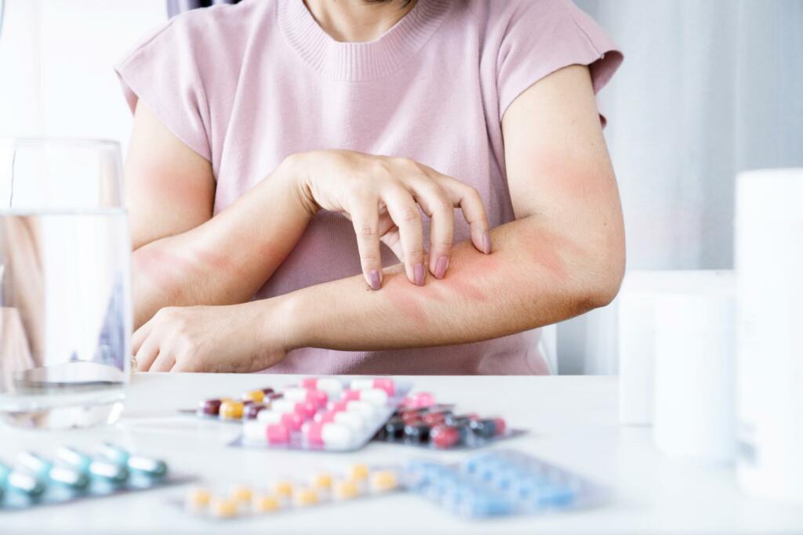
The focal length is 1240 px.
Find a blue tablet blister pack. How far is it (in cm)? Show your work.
Position in the image: (501, 486)
Endpoints: (405, 478), (605, 492)
Size in the image = sqrt((605 - 405)^2 + (492 - 478)^2) = 200 px
Real size ≈ 8.2 cm
Distance from the camera = focal length * real size / size in the image = 1240 * 8.2 / 200 = 50.8 cm
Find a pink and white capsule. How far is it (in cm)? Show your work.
Position in the image: (328, 434)
Endpoints: (303, 431), (354, 438)
Size in the image = sqrt((354 - 303)^2 + (438 - 431)^2) = 51 px
Real size ≈ 2.3 cm
Distance from the camera = focal length * real size / size in the image = 1240 * 2.3 / 51 = 55.9 cm
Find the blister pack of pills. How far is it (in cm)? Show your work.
Position in the image: (291, 493)
Endpoints: (185, 507), (398, 478)
Size in the image = sqrt((398 - 185)^2 + (507 - 478)^2) = 215 px
Real size ≈ 8.9 cm
Distance from the camera = focal length * real size / size in the image = 1240 * 8.9 / 215 = 51.3 cm
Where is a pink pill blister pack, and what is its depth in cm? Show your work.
Position in the image: (325, 413)
Endpoints: (231, 442), (408, 392)
Size in the image = sqrt((408 - 231)^2 + (442 - 392)^2) = 184 px
Real size ≈ 9.0 cm
Distance from the camera = focal length * real size / size in the image = 1240 * 9.0 / 184 = 60.7 cm
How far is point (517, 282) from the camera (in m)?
0.903
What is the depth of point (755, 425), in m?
0.503
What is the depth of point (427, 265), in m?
0.899
